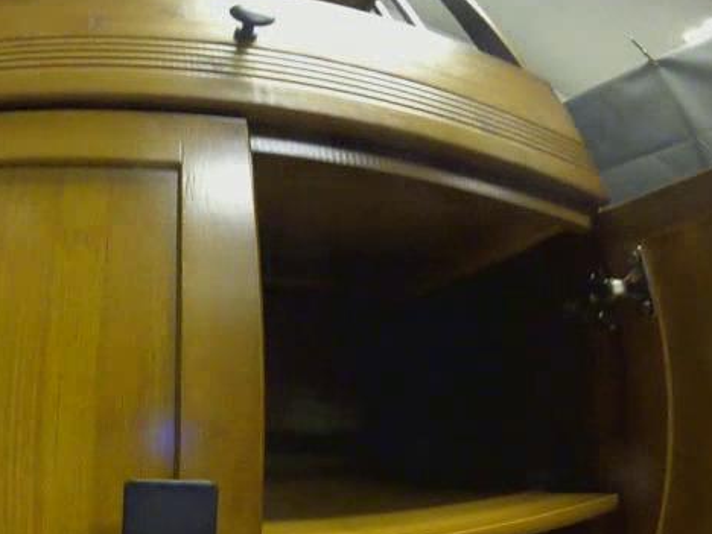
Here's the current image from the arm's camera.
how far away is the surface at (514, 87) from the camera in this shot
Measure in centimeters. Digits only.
37.1
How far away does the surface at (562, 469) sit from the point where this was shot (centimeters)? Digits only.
33.7
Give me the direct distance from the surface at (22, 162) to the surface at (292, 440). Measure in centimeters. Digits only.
50.3
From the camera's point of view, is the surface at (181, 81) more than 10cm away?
Yes
